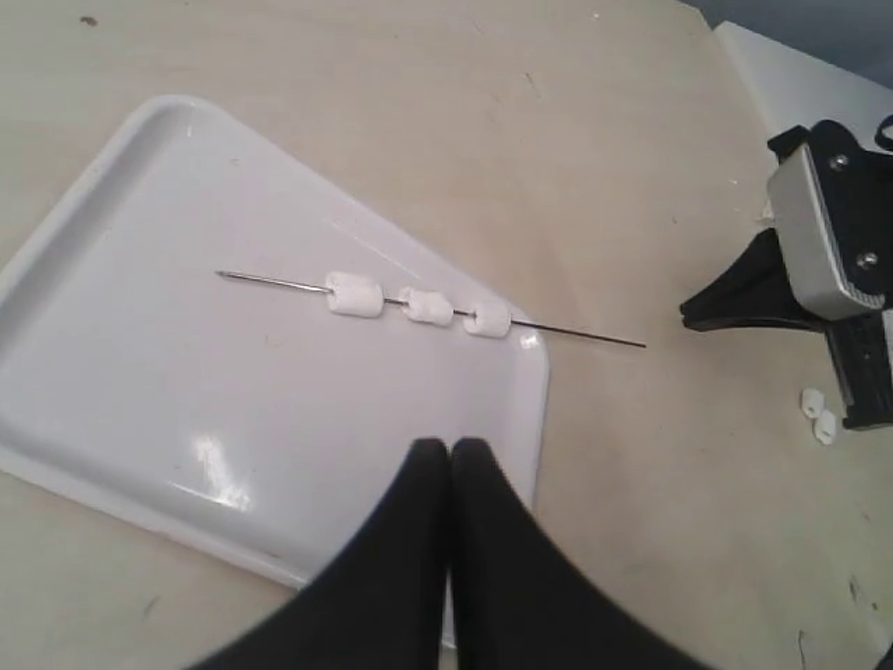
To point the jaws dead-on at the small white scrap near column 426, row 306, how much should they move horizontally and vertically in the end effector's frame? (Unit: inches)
left 0.5 in, down 2.4 in
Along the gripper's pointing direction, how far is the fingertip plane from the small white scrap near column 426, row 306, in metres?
0.252 m
